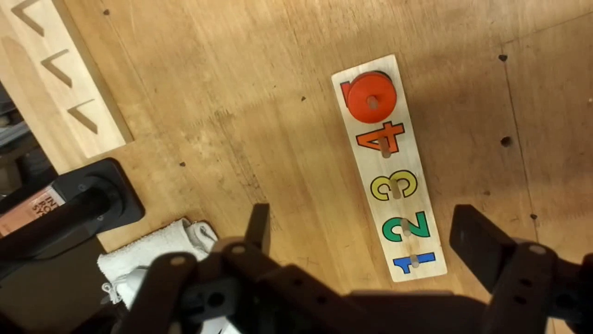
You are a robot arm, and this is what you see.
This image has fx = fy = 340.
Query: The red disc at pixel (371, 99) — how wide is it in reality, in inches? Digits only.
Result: 1.6
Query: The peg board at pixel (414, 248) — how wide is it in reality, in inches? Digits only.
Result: 2.2
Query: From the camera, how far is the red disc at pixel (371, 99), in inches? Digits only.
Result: 11.4
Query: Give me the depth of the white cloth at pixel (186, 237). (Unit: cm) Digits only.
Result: 36.1
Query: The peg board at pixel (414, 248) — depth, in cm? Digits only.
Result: 33.7
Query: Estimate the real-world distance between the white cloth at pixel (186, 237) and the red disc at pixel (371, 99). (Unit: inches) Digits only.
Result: 9.3
